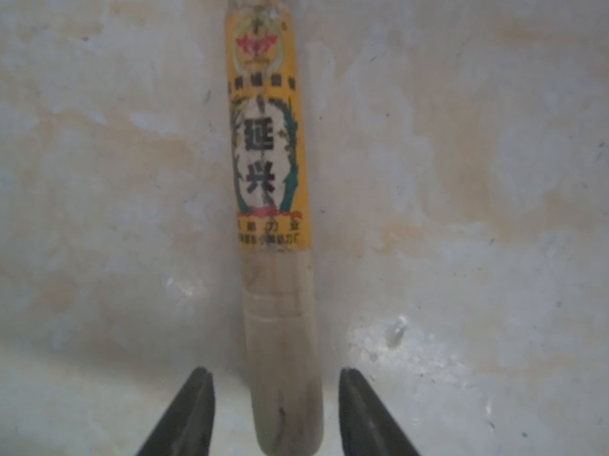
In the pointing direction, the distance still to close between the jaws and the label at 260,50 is 1.1 inches.
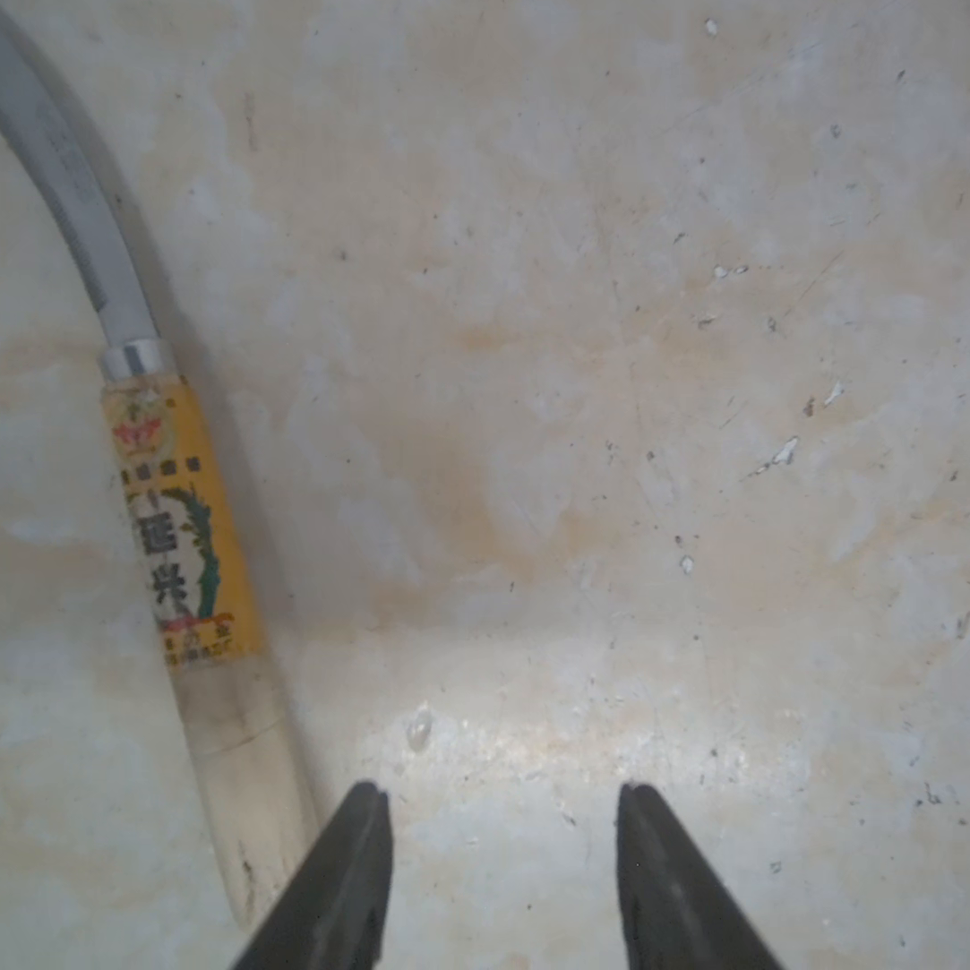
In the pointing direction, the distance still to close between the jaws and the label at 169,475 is 2.3 inches.
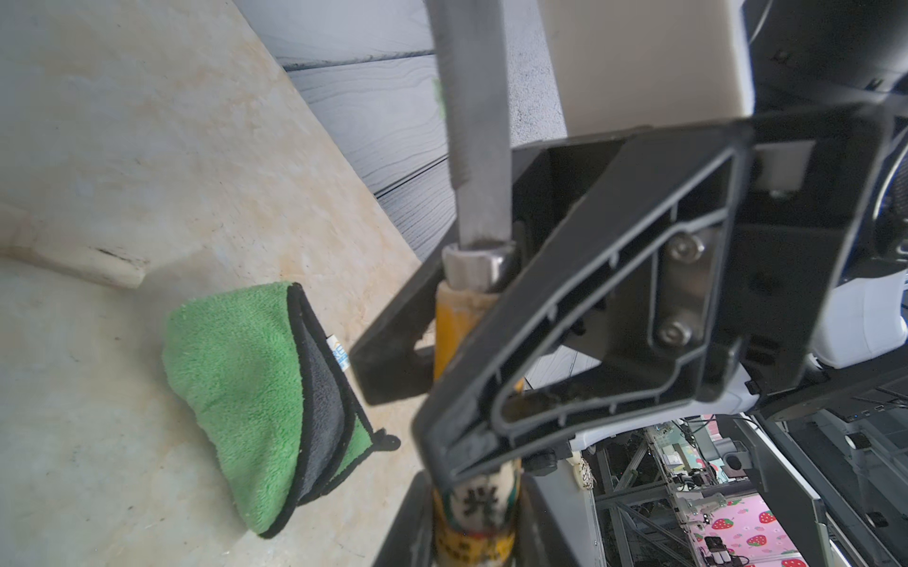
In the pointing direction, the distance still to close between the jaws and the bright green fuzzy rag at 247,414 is 3.0 inches.
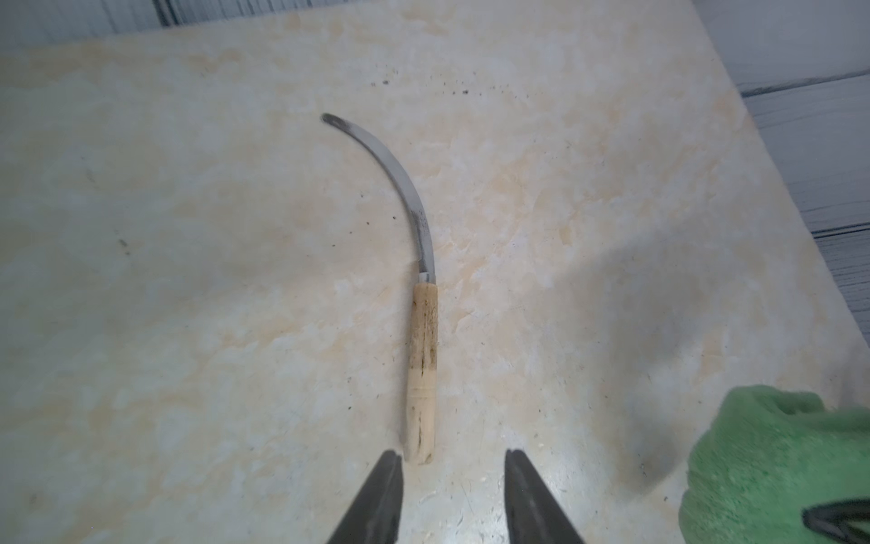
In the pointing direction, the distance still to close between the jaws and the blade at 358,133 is 9.3 inches.
